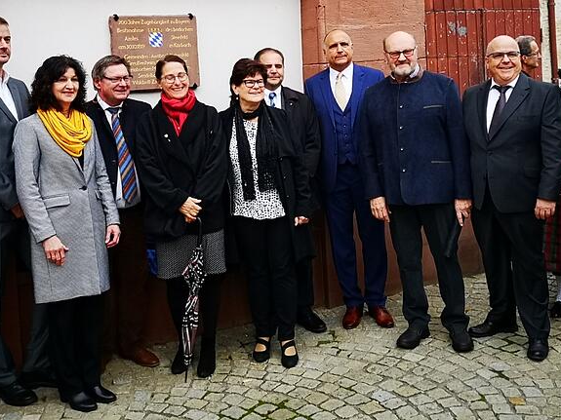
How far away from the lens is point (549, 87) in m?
4.89

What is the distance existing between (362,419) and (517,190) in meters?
1.76

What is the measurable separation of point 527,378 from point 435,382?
0.55m

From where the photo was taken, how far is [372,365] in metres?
5.04

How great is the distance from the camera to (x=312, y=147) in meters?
5.46

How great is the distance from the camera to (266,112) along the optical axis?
16.5 feet

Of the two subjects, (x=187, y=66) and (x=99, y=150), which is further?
(x=187, y=66)

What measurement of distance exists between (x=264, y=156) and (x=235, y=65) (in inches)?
24.1

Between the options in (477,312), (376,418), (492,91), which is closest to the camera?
(376,418)

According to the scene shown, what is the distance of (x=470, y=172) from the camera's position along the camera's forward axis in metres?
5.13

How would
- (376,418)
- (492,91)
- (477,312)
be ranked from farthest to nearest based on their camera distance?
(477,312) → (492,91) → (376,418)

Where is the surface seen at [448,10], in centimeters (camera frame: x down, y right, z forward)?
(-174, 146, 680)

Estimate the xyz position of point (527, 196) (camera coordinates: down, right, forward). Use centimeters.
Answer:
(-9, 154, 493)

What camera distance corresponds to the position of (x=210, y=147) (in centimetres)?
481

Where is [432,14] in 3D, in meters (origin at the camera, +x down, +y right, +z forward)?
(-1.69, 1.31, 6.72)

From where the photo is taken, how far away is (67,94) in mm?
4369

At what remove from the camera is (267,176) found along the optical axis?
4935 millimetres

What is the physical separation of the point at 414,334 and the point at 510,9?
347cm

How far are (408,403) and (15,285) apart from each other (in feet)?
8.50

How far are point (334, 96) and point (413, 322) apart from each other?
1.70 metres

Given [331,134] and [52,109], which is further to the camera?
[331,134]

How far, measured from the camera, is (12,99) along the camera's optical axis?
464cm

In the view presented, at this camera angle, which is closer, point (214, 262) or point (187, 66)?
point (214, 262)
